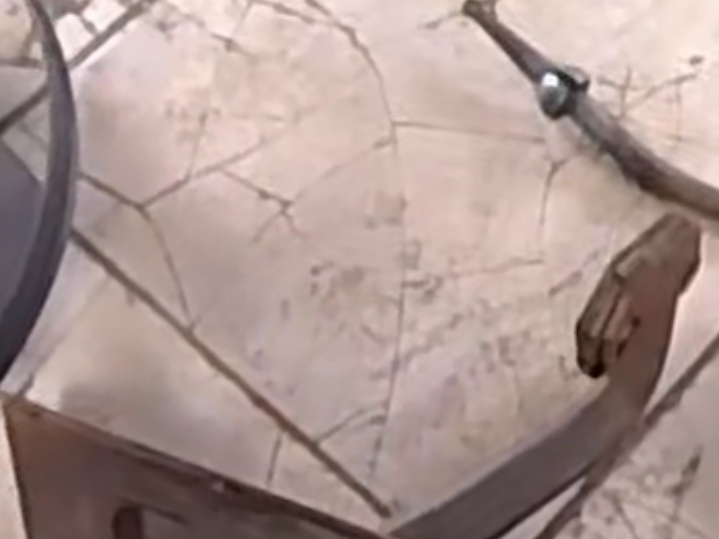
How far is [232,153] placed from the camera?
2.899 ft

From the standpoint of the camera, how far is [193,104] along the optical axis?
89.9cm

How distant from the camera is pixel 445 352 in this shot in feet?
2.677

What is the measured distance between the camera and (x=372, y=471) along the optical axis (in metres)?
0.796

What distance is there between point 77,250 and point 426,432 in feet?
0.743

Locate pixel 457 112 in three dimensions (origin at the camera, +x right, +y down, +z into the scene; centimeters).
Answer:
(5.8, -9.2, 87.4)

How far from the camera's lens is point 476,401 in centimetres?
80.6

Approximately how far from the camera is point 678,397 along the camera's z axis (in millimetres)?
792

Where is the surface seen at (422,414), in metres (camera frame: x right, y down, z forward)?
(0.035, 0.079, 0.805)

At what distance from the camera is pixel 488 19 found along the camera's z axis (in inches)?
34.36

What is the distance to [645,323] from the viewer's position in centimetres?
73.6

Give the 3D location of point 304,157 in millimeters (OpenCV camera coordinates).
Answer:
(-30, -65, 877)

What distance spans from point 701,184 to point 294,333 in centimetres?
24.6

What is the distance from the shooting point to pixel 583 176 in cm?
85.1

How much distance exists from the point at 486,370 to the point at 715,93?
219mm
